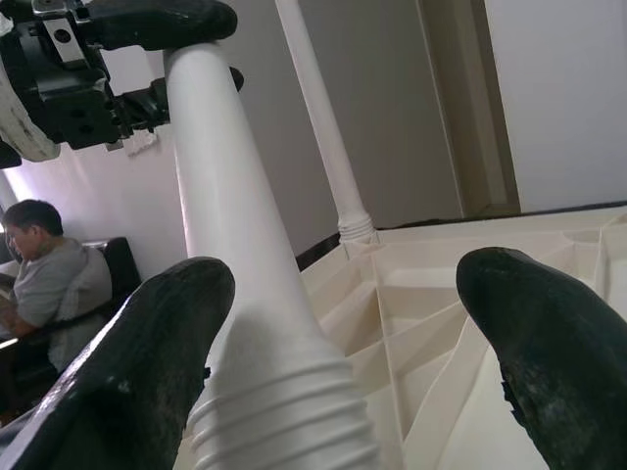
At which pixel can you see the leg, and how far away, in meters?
(256,323), 0.103 meters

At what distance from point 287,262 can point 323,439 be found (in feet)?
0.181

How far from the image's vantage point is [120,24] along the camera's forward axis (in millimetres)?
161

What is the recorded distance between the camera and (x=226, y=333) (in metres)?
0.100

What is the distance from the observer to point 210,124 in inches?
6.03

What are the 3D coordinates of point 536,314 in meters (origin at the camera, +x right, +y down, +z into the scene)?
(0.040, 0.015, 0.071)

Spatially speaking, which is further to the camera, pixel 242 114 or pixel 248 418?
pixel 242 114

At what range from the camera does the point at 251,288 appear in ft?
0.366

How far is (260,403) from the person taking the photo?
0.088 m

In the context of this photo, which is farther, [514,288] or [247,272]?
[247,272]

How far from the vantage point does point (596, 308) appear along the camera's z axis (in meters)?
0.067

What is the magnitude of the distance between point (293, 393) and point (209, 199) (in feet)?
0.242

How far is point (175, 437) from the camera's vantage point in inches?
2.75

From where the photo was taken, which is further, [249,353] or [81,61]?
[81,61]

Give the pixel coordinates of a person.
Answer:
(50,273)

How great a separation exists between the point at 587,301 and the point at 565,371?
13 millimetres

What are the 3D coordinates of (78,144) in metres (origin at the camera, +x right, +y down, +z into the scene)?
(-0.096, -0.035, 0.162)

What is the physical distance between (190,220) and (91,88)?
0.069 meters

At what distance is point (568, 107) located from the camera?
450 mm
